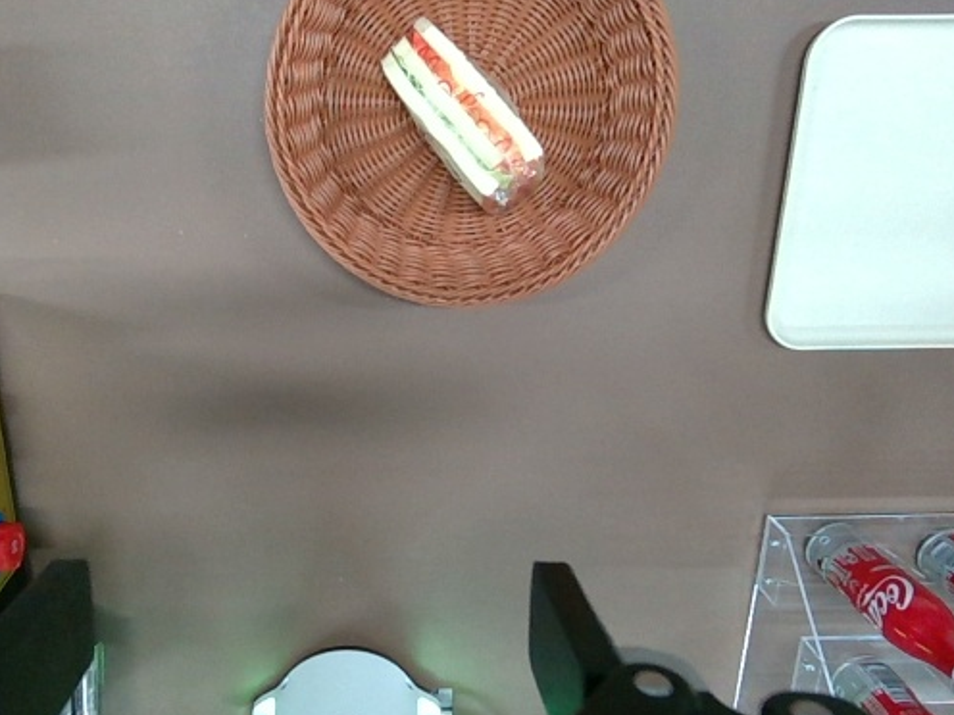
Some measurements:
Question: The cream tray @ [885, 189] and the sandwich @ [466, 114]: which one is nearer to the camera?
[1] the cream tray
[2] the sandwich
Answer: 2

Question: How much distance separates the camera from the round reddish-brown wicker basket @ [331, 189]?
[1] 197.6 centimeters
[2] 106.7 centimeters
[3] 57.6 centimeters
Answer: 3

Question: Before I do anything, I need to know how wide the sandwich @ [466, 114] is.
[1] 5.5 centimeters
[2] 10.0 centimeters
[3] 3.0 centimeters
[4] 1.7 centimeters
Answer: 1

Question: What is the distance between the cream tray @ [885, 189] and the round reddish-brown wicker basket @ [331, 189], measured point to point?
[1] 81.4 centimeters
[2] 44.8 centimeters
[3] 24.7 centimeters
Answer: 2

